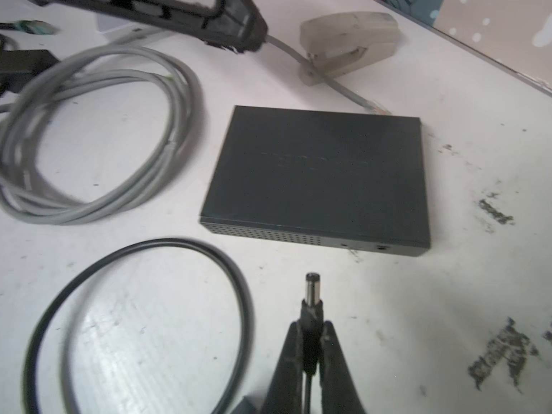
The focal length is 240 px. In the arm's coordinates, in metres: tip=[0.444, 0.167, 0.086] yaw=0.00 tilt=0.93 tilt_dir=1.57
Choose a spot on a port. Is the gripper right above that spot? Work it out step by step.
Port: at (381, 248)
Spot straight below the gripper: (310, 328)
Error right in the picture ≈ 0.050 m
Error up in the picture ≈ 0.046 m
Picture right, in the arm's axes = (cos(yaw), sin(yaw)) = (cos(0.00), sin(0.00)) = (1.000, 0.000)
Picture up, in the arm's axes = (-sin(yaw), cos(yaw)) = (0.000, 1.000)
Move = error right · picture right + error up · picture up = 0.050 · (1.000, 0.000) + 0.046 · (0.000, 1.000) = (0.050, 0.046) m
Target = tip + move = (0.444, 0.167) + (0.050, 0.046) = (0.494, 0.213) m
Length of the move = √(0.050² + 0.046²) = 0.068 m
Lined up (within 0.02 m)? 0.068 ≥ 0.02, so no
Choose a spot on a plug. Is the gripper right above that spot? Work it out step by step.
Plug: at (313, 293)
Spot straight below the gripper: (310, 328)
Error right in the picture ≈ 0.001 m
Error up in the picture ≈ 0.012 m
Picture right, in the arm's axes = (cos(yaw), sin(yaw)) = (cos(0.00), sin(0.00)) = (1.000, 0.000)
Picture up, in the arm's axes = (-sin(yaw), cos(yaw)) = (0.000, 1.000)
Move = error right · picture right + error up · picture up = 0.001 · (1.000, 0.000) + 0.012 · (0.000, 1.000) = (0.001, 0.012) m
Target = tip + move = (0.444, 0.167) + (0.001, 0.012) = (0.445, 0.179) m
Length of the move = √(0.001² + 0.012²) = 0.012 m
Lined up (within 0.02 m)? 0.012 < 0.02, so yes
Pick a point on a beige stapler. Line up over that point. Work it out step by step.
Beige stapler: at (349, 39)
Spot straight below the gripper: (310, 328)
Error right in the picture ≈ 0.038 m
Error up in the picture ≈ 0.227 m
Picture right, in the arm's axes = (cos(yaw), sin(yaw)) = (cos(0.00), sin(0.00)) = (1.000, 0.000)
Picture up, in the arm's axes = (-sin(yaw), cos(yaw)) = (0.000, 1.000)
Move = error right · picture right + error up · picture up = 0.038 · (1.000, 0.000) + 0.227 · (0.000, 1.000) = (0.038, 0.227) m
Target = tip + move = (0.444, 0.167) + (0.038, 0.227) = (0.482, 0.394) m
Length of the move = √(0.038² + 0.227²) = 0.230 m
Lined up before the move (within 0.02 m)? 0.230 ≥ 0.02, so no
